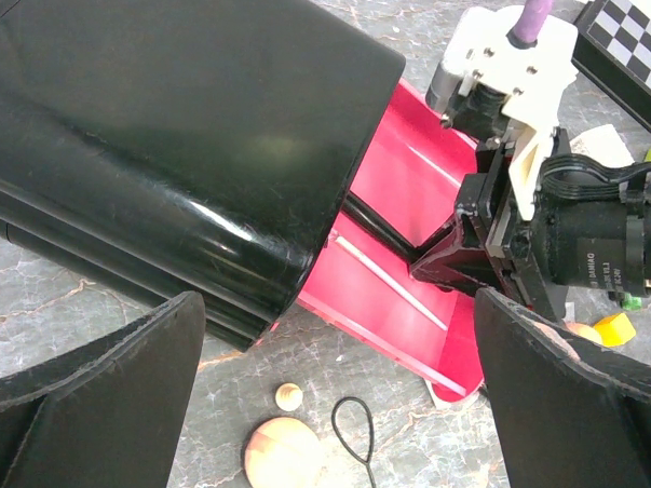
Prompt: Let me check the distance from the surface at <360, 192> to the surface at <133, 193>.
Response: 14.7 centimeters

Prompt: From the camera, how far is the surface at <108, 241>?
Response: 23.1 centimeters

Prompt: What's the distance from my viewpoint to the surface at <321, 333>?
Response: 40.4 centimeters

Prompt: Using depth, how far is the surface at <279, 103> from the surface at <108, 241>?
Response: 11.1 centimeters

